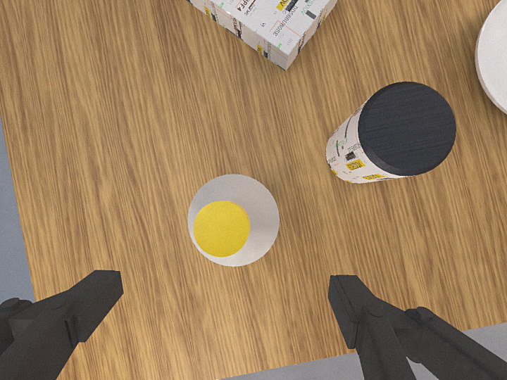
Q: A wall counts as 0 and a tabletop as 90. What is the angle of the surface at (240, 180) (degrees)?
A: 32°
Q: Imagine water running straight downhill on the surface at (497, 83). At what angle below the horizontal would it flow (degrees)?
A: 0°
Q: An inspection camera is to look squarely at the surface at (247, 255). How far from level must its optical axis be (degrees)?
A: 32°
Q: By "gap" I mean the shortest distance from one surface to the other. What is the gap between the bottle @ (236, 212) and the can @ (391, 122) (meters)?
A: 0.079 m
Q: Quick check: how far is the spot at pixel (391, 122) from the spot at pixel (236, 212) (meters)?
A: 0.142 m
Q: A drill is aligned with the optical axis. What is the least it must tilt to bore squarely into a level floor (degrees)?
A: 3°
